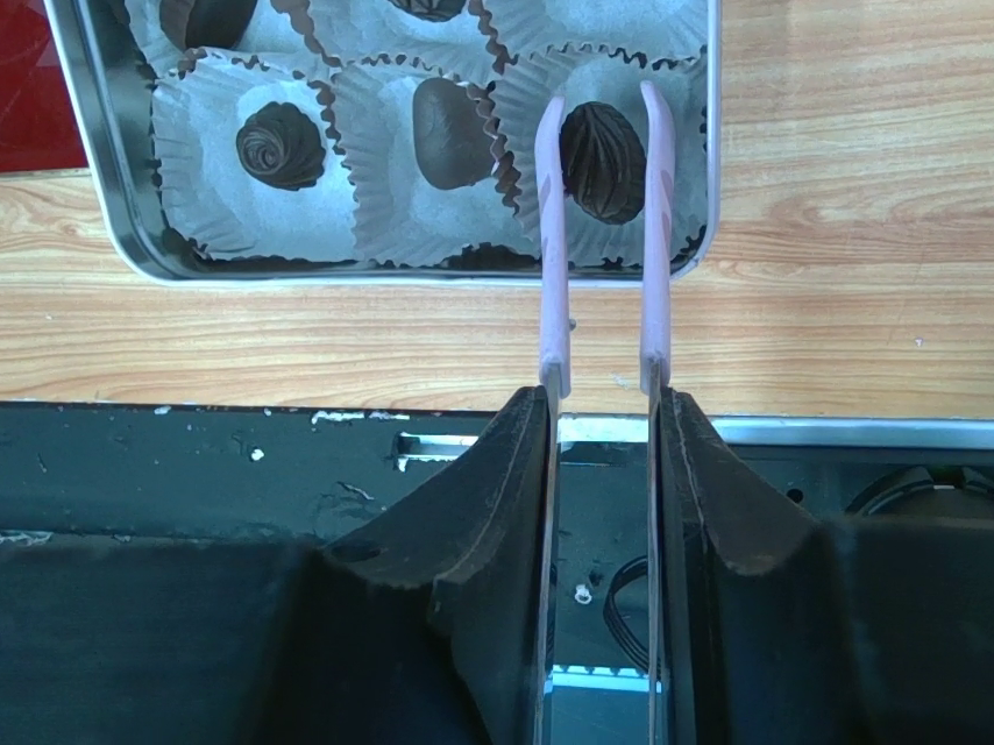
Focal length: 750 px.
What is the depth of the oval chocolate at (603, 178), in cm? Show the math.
Real size: about 3.4 cm
Endpoints: (603, 103), (603, 221)
Size in the image = 221 - 103 = 118 px
Depth = focal length * real size / size in the image = 750 * 3.4 / 118 = 21.6 cm
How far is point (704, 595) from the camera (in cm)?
7.0
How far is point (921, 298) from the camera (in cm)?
25.3
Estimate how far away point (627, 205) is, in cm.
21.9
